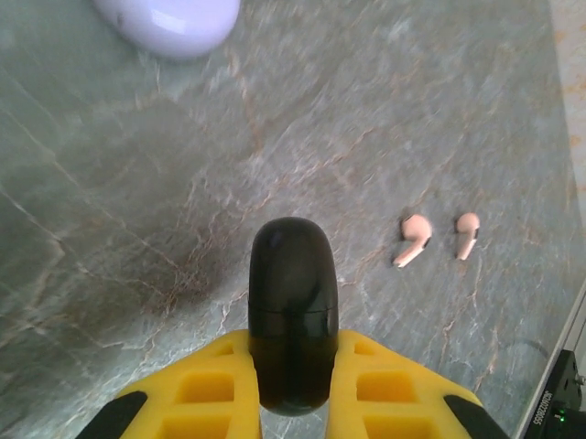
Q1. Please work out how wide the black charging case is. No need to be exact.
A1. About 2 centimeters.

Q2. What is the distance between the camera and the table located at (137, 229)? No need to be exact.
A2. It's about 11 centimeters away.

Q3. longest dimension the black charging case
No need to be exact.
A3. Roughly 4 centimeters at its longest.

Q4. how far apart the black charging case located at (291, 293) and the table
No need to be exact.
A4. Estimated: 6 centimeters.

Q5. distance from camera to the black charging case? No need to be exact.
A5. Estimated at 7 centimeters.

